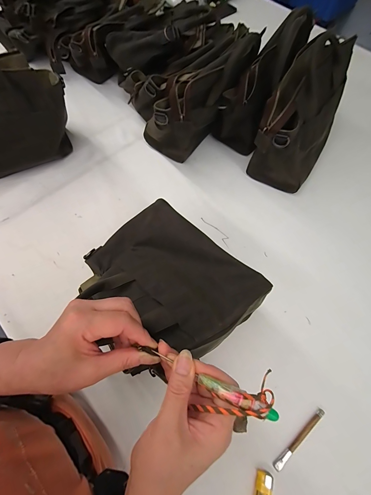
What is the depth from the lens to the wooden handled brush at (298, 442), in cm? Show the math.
Edges: (321, 408), (274, 469)
True span across the view ≈ 11.6 cm
Span in the image = √((321 − 274)² + (469 − 408)²) = 77 px
Focal length ≈ 250 px
Distance = focal length × true span ÷ span in the image = 250 × 11.6 ÷ 77 = 37.7 cm
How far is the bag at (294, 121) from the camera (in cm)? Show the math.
Edges: (327, 31), (275, 188)
True span across the view ≈ 34.6 cm
Span in the image = √((327 − 275)² + (188 − 31)²) = 165 px
Distance = focal length × true span ÷ span in the image = 250 × 34.6 ÷ 165 = 52.4 cm
